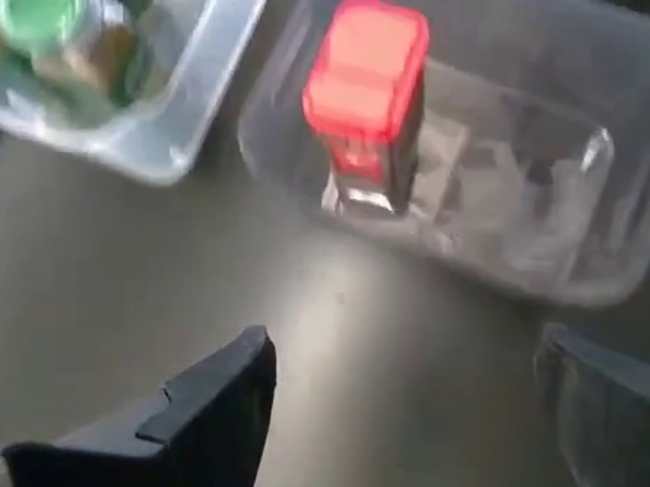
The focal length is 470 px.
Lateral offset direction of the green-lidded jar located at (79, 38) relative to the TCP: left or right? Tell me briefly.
Left, as far as I can tell.
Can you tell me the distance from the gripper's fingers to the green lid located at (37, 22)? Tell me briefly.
Looks like 0.223 m.
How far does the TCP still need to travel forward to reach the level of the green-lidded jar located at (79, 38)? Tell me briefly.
Approximately 0.141 m.
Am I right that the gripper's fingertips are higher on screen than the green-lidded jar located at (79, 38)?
No.
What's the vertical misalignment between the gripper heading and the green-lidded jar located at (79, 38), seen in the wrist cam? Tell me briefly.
Roughly 0.081 m up.
